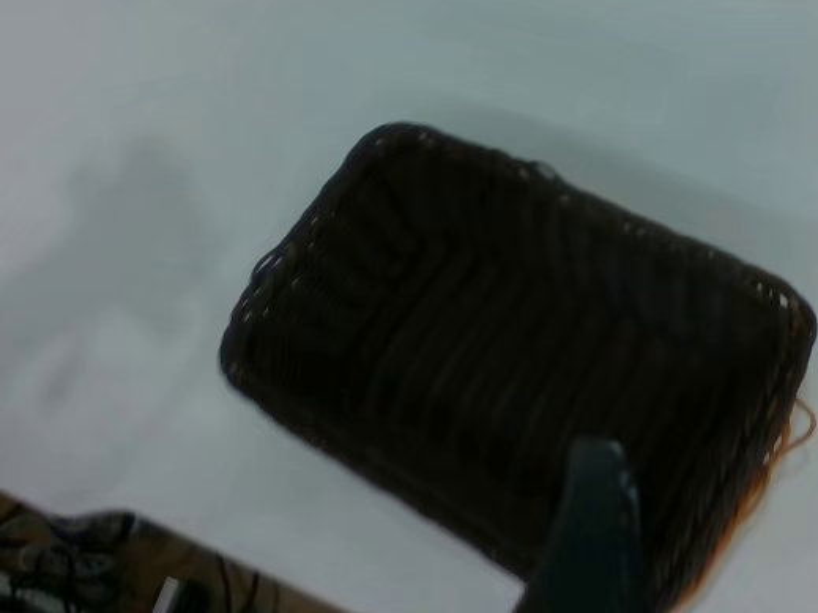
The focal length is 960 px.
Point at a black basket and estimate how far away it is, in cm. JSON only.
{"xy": [505, 361], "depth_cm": 65.1}
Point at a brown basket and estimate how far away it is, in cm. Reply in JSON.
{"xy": [728, 440], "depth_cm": 48.5}
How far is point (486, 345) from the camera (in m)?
0.659
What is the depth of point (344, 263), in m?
0.642
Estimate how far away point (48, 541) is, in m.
0.687
